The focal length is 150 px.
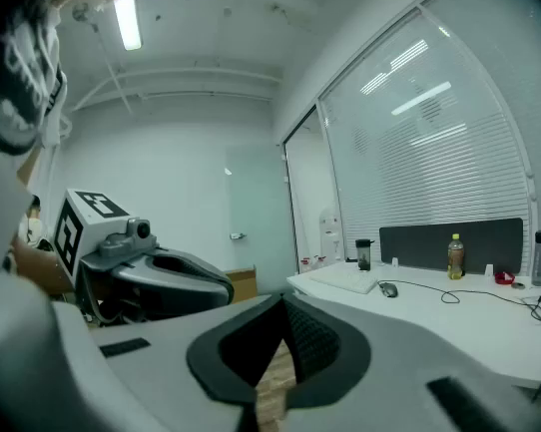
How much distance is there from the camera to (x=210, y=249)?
180.3 cm

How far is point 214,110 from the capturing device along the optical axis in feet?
6.030

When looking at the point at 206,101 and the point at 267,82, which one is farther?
the point at 206,101

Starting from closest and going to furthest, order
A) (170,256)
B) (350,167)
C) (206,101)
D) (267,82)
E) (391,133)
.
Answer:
(170,256)
(391,133)
(350,167)
(267,82)
(206,101)

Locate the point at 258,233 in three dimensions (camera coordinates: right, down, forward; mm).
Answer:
(-158, 225, 1874)

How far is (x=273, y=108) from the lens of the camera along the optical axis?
6.108 feet

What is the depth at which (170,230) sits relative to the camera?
1.731 meters

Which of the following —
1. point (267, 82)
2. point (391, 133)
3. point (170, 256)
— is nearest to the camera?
point (170, 256)

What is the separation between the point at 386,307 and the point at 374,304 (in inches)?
1.30

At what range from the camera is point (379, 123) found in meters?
0.540

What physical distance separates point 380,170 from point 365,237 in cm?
39.9

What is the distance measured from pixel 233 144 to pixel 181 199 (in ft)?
3.175

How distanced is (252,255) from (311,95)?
1.781 meters

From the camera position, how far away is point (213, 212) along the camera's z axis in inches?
71.47

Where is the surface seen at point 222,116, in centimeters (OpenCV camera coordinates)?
(-68.8, -139.1, 185.2)

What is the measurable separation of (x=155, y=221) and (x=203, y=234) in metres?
0.675

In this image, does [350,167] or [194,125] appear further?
[194,125]

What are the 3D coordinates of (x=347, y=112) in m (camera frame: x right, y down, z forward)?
(0.432, -0.600, 0.700)

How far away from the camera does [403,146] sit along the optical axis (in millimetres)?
464

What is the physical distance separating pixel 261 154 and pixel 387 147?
158.5cm

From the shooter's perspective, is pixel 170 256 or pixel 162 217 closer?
pixel 170 256

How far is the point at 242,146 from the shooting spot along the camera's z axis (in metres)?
1.873

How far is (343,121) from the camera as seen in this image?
749 mm
